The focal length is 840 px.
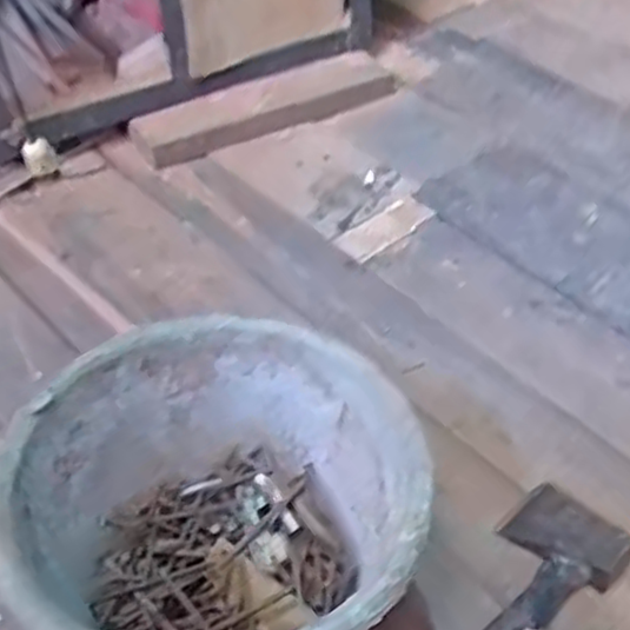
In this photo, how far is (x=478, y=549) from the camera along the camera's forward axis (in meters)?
0.742

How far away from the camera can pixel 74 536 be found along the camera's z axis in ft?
2.068

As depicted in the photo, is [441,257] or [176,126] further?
[176,126]

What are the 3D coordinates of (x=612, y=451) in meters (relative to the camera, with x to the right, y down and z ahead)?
(0.293, 0.134, 0.808)

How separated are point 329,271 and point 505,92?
1.559ft

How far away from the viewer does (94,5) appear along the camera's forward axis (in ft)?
4.394

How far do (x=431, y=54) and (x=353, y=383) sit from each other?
0.888 metres

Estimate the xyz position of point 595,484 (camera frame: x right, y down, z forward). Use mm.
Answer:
(267, 162, 785)

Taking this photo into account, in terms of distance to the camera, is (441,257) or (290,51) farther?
(290,51)

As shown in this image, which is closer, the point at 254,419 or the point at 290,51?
the point at 254,419

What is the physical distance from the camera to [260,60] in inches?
47.12

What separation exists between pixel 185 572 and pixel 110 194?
0.572 meters

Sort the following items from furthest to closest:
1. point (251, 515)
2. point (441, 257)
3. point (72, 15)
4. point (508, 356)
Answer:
point (72, 15)
point (441, 257)
point (508, 356)
point (251, 515)

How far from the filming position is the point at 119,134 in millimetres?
1143

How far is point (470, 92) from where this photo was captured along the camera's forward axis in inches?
49.68

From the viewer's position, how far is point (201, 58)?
1.125 metres

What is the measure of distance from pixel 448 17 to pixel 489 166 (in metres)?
0.458

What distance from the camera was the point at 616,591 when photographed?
714 mm

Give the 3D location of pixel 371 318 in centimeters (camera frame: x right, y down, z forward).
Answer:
(6.4, 0.4, 95.2)

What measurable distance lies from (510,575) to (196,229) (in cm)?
56.9

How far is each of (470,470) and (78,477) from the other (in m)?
0.354

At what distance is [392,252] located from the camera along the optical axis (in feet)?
3.346

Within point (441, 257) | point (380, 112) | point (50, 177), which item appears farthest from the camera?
point (380, 112)
